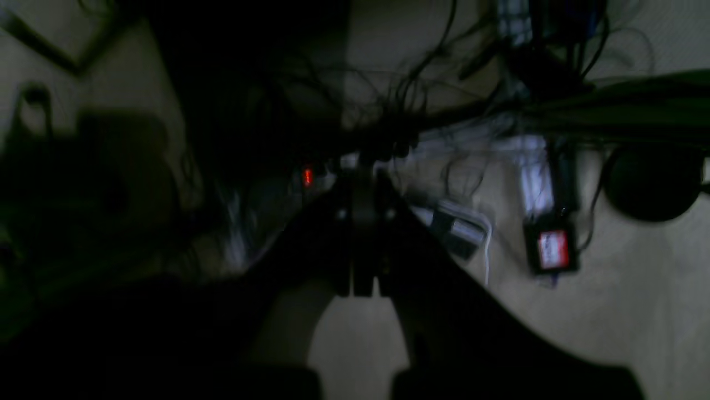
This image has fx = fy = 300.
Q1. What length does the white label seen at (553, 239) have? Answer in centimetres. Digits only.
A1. 8.5

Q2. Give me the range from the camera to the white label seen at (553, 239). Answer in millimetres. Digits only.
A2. 692

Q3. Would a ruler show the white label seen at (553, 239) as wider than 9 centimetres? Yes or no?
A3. no

